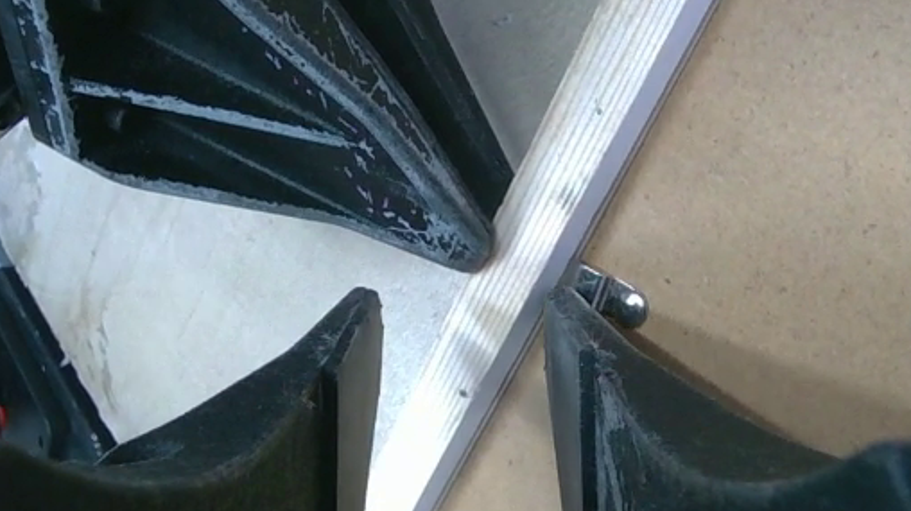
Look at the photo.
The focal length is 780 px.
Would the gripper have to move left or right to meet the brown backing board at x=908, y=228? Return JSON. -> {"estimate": "right"}
